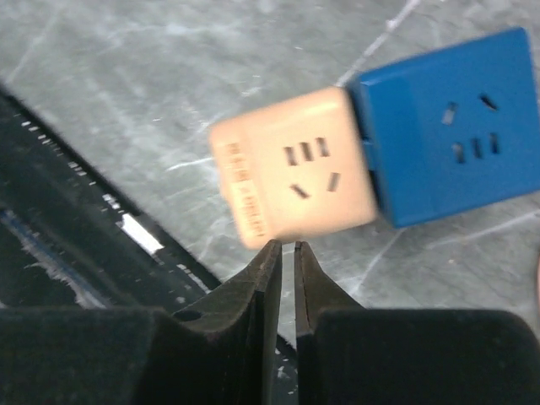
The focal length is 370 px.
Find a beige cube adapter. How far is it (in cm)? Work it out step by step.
Position in the image: (295, 183)
Edge pixels: (220, 187), (362, 152)
Size in pixels = √((362 − 220)² + (187 − 152)²) = 146 px
Real size ≈ 5.8 cm
Distance = focal length × real size ÷ size in pixels = 370 × 5.8 ÷ 146 = 14.7 cm
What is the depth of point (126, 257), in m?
0.230
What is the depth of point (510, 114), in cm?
12.6
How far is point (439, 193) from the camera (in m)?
0.135
